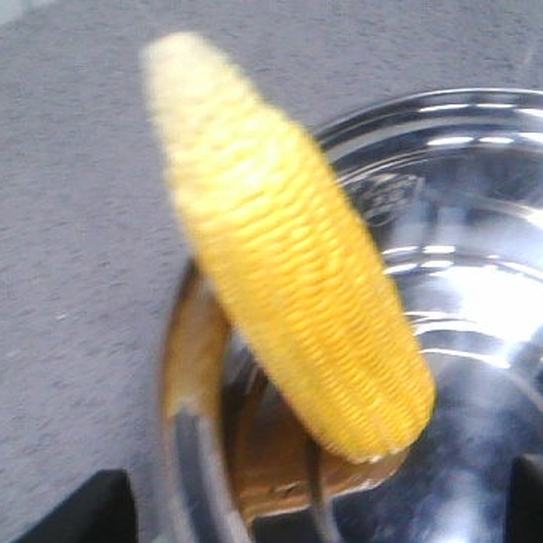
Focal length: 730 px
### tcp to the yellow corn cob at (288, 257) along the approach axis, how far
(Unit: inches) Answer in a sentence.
Only counting the approach direction, the yellow corn cob at (288, 257) is forward of the fingertip plane by 3.1 in.

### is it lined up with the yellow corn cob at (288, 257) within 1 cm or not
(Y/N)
N.

